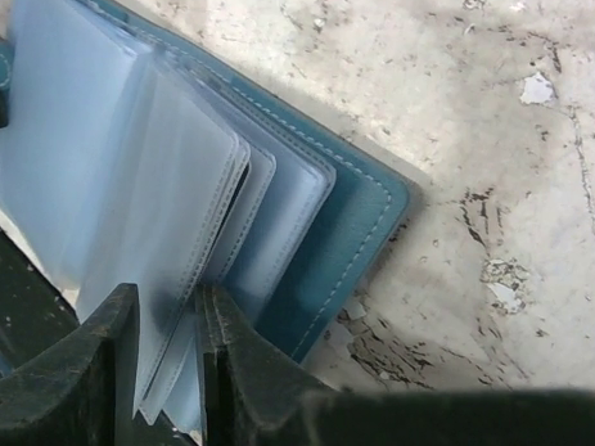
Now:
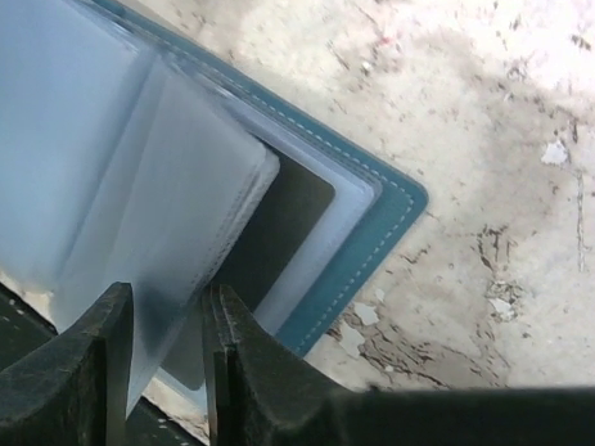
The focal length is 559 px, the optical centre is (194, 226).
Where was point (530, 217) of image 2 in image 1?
[519, 174]
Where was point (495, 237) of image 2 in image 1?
[481, 202]
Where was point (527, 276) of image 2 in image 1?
[529, 252]
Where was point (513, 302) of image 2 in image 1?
[517, 288]
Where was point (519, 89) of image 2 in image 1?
[480, 18]
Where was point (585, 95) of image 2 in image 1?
[560, 12]
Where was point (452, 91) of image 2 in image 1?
[407, 34]
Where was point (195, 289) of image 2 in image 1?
moved
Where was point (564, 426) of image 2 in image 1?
on the gripper
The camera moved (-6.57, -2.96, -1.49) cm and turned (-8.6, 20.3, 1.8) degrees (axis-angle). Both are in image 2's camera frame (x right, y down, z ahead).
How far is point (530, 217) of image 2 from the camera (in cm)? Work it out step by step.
Same point in image 1: (519, 174)
Lens distortion: small
Without the rotation = (519, 174) rotated by (8.6, -20.3, -1.8) degrees = (293, 92)
Parallax in x = 293 - 530 = -237 px
Pixels from centre = 293 - 194 = 99 px
Depth = (focal length * move right - pixels from centre * move ahead) / parallax = (559 * (-6.57) - 99 * (-1.49)) / (-237) = (-3672.63 - (-147.51)) / (-237) = -3525.12 / (-237) = 14.9 cm
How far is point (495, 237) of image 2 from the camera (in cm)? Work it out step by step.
Same point in image 1: (481, 202)
Lens distortion: small
Without the rotation = (481, 202) rotated by (8.6, -20.3, -1.8) degrees = (262, 118)
Parallax in x = 262 - 495 = -233 px
Pixels from centre = 262 - 194 = 68 px
Depth = (focal length * move right - pixels from centre * move ahead) / parallax = (559 * (-6.57) - 68 * (-1.49)) / (-233) = (-3672.63 - (-101.32)) / (-233) = -3571.31 / (-233) = 15.3 cm
